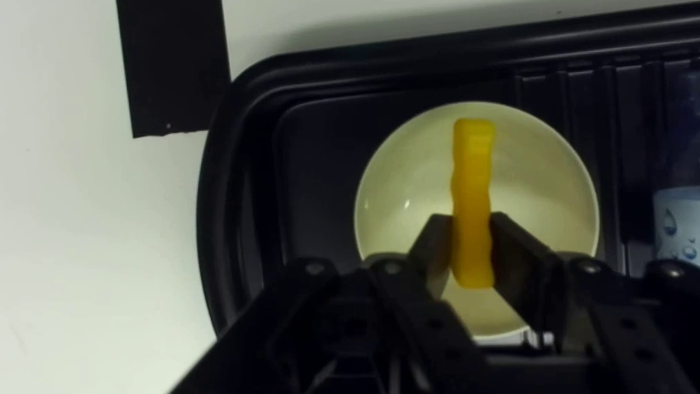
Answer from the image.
Prompt: Tell me the distance from the camera to the white bench at (46, 204). Report lengths in inches. Use a full sentence.
Response: The white bench at (46, 204) appears at a camera distance of 9.8 inches.

Prompt: What's the camera's distance to the spot at pixel (306, 106), in inches? Use a full sentence.
Response: The camera is separated from the spot at pixel (306, 106) by 8.6 inches.

Prompt: Is the black tray at (219, 191) nearer to the camera than the spot at pixel (549, 281), or the other way round? Use a full sentence.
Response: Between the spot at pixel (549, 281) and the black tray at (219, 191), the lens is nearest to the spot at pixel (549, 281).

Prompt: camera to the spot at pixel (255, 46) distance pls
Report lengths in inches. Use a full sentence.
Response: The picture puts the spot at pixel (255, 46) at a depth of 8.7 inches.

Prompt: Could you tell me how far apart the white bench at (46, 204) and the spot at pixel (549, 281) really are, in inches? Use a full sentence.
Response: A string stretched from the white bench at (46, 204) to the spot at pixel (549, 281) would measure 9.1 inches.

Prompt: How far does the spot at pixel (581, 50) lie from the point of view of this shot, in inches? Use a full sentence.
Response: In this image, the depth of the spot at pixel (581, 50) is roughly 6.8 inches.

